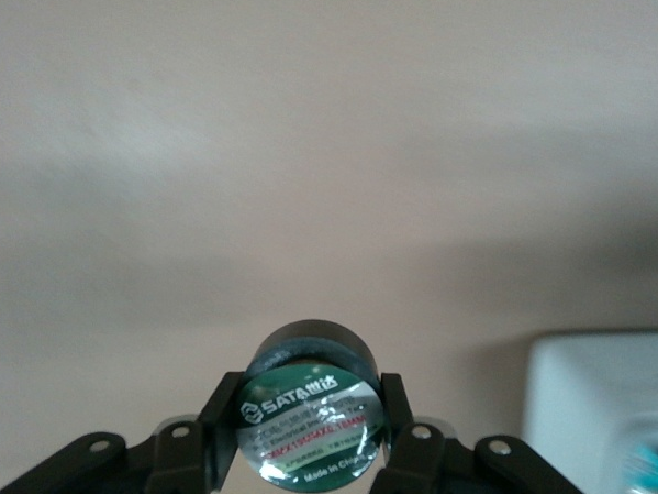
Need to know the nearer one: the disc at (x=312, y=425) or pixel (x=611, y=298).
Answer:
The disc at (x=312, y=425) is closer.
Guess how far pixel (x=258, y=247) is from the lens. I need it in inches.
Answer:
Close to 12.7 inches.
What is the distance between the camera and pixel (x=309, y=267)? I need it in inches.
Answer:
It's roughly 12.8 inches from the lens.
I want to know how far the disc at (x=312, y=425) is from pixel (x=35, y=55). I need it in inches.
Answer:
~12.6 inches
How much distance separates the camera from pixel (x=281, y=68)? I need it in inches.
Answer:
11.5 inches.
At what distance from the camera does pixel (x=387, y=198) appear? I need it in inches.
Answer:
Approximately 12.2 inches.
